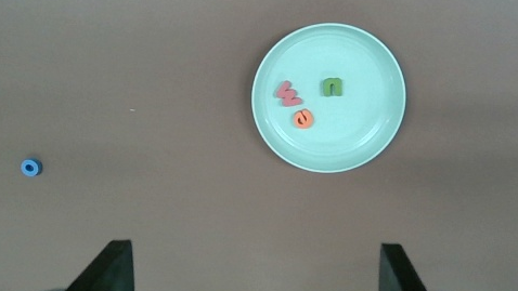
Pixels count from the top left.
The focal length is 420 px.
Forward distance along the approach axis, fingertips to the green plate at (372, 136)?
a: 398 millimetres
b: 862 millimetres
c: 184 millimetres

a

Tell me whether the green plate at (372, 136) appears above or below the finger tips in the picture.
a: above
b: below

a

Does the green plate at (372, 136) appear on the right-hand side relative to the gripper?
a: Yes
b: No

a

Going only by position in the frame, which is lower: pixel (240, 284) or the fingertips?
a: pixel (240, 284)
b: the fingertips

a

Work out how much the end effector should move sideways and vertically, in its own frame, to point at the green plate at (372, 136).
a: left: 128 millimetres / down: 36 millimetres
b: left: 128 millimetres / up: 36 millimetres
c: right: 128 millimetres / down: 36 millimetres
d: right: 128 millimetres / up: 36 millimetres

c

